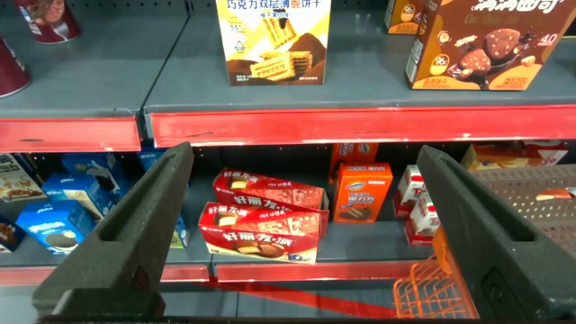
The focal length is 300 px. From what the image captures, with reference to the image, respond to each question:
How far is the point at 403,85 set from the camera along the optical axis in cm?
37.3

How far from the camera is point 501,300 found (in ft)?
0.247

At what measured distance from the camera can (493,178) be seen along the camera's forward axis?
1.311 ft

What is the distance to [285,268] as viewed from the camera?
0.638 meters

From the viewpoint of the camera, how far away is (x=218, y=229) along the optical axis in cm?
57.4

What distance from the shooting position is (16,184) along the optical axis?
0.588 metres

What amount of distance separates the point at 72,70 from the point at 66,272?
1.421ft

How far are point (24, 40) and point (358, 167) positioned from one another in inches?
25.17

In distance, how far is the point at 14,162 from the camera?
1.792 ft

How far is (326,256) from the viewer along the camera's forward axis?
2.160 ft

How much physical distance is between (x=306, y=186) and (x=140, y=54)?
1.326 ft

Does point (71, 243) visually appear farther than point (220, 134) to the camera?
Yes

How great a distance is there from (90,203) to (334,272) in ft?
1.749

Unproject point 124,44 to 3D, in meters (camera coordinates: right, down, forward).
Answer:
(-0.246, -0.177, 0.446)

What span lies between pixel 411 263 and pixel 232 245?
0.399 meters

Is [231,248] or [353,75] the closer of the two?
[353,75]

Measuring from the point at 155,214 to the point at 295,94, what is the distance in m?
0.285

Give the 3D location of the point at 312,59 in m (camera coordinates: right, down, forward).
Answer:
(0.031, -0.116, 0.337)

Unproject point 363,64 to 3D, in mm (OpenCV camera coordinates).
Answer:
(108, -134, 408)

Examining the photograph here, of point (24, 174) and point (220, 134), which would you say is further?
point (24, 174)

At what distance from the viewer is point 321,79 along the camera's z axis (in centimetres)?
35.9
